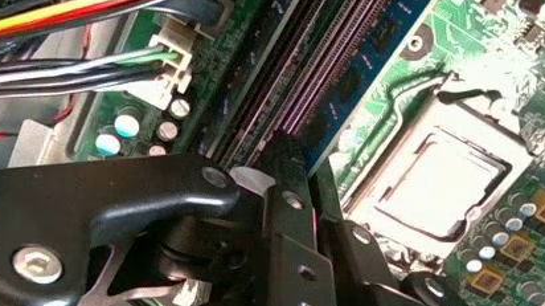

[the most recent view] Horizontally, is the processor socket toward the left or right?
right
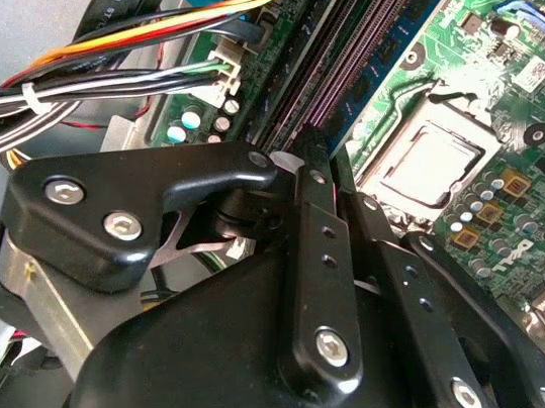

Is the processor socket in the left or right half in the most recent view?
right
